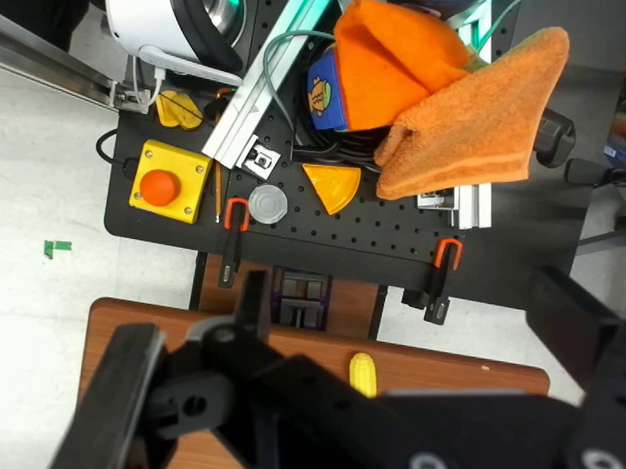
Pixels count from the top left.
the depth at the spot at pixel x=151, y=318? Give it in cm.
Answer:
58.7 centimeters.
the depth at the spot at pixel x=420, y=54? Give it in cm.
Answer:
43.8 centimeters.
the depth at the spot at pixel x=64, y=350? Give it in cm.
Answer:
144.8 centimeters.
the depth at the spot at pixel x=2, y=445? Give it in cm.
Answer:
149.7 centimeters.
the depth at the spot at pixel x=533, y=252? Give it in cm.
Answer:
60.6 centimeters.
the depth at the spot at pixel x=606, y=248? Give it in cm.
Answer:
142.3 centimeters.
